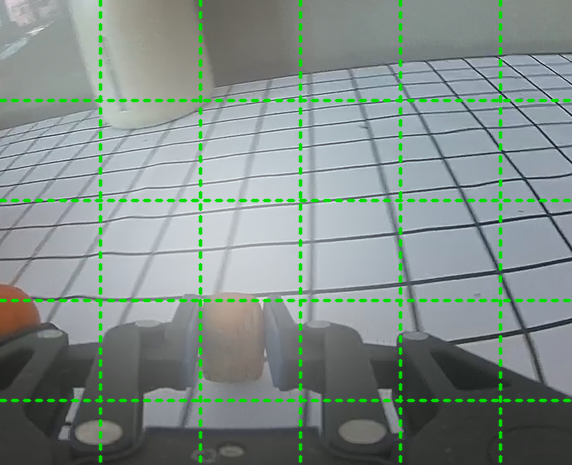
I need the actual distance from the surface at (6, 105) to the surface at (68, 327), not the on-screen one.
Around 53.4 cm, point to point.

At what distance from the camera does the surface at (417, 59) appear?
Estimated at 51.3 cm.

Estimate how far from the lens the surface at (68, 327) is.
21.4 cm or so.

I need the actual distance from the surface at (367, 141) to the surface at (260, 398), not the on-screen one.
~22.9 cm

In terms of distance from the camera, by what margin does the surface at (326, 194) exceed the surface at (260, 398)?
Depth difference is 11.7 cm.

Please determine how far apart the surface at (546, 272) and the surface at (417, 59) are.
Estimated: 39.4 cm.

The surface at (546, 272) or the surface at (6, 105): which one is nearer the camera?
That would be the surface at (546, 272).

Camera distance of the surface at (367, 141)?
It's 33.9 cm away.

